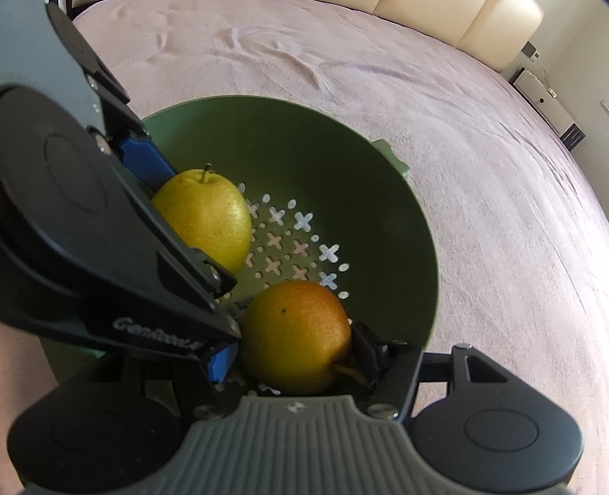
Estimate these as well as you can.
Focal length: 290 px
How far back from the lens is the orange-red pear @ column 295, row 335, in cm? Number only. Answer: 11.9
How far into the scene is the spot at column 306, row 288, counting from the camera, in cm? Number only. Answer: 13.3
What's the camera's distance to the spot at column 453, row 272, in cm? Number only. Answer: 26.6
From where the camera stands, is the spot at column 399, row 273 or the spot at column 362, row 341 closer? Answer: spot at column 362, row 341
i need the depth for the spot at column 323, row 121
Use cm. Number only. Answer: 18.1
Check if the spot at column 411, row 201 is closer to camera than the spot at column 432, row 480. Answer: No.
